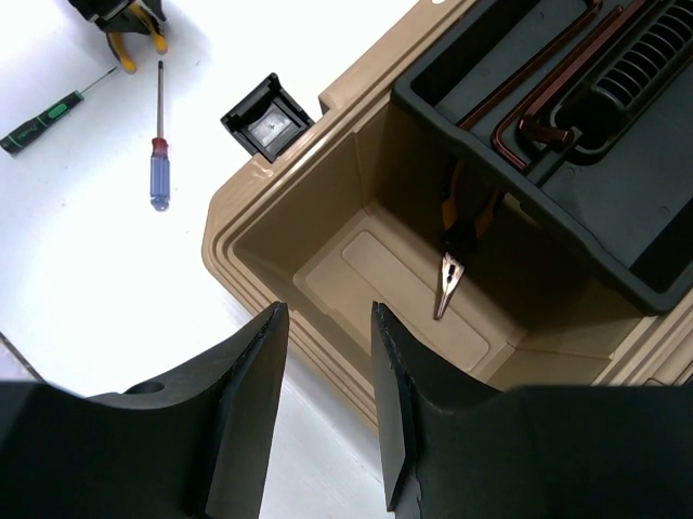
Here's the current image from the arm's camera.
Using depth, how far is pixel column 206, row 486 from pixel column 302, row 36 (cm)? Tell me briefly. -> The straight-line distance between pixel column 206, row 486 and pixel column 302, row 36 is 48.8 cm.
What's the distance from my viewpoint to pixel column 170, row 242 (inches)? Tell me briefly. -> Pixel column 170, row 242 lies at roughly 17.0 in from the camera.
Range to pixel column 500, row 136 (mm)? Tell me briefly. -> From where the picture was taken, pixel column 500, row 136 is about 294 mm away.
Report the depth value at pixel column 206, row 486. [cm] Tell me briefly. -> In this image, the depth of pixel column 206, row 486 is roughly 6.7 cm.
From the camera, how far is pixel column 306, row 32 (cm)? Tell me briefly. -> Pixel column 306, row 32 lies at roughly 46.1 cm from the camera.
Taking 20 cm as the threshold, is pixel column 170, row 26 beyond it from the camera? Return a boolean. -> true
